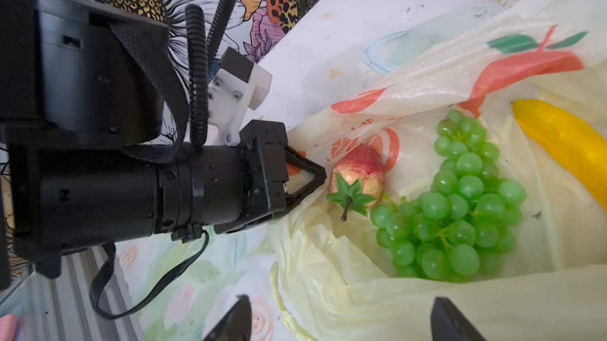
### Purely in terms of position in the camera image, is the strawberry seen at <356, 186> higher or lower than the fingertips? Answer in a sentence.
The strawberry seen at <356, 186> is higher in the camera image.

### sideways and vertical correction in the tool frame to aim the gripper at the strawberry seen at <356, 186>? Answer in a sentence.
Go 0.014 m right and 0.033 m down.

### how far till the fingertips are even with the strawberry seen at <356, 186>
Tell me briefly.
0.131 m forward.

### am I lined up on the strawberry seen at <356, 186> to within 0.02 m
No

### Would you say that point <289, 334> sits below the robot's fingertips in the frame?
Yes.

